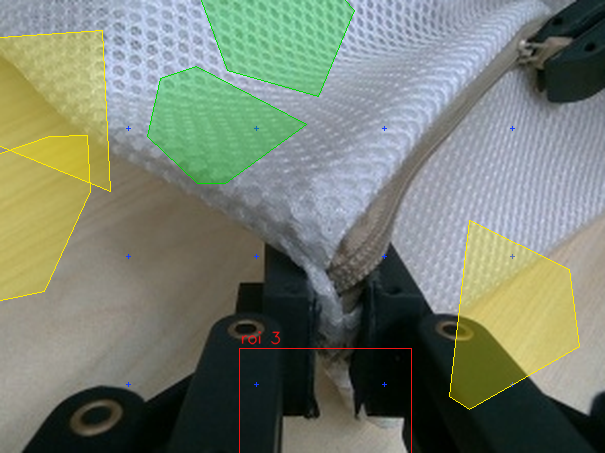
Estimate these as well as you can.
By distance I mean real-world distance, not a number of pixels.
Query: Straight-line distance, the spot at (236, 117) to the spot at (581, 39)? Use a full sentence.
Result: In the real scene, the spot at (236, 117) and the spot at (581, 39) are separated by 11.3 cm, point to point.
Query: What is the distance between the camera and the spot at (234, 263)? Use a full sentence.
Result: The spot at (234, 263) is at a depth of 14.5 cm.
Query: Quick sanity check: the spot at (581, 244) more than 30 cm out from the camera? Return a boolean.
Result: false
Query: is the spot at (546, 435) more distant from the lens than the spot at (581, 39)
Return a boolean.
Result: false
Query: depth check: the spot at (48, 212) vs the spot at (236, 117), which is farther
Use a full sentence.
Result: Of the two, the spot at (48, 212) and the spot at (236, 117), the farther is the spot at (48, 212).
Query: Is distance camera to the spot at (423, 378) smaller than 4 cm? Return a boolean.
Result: false
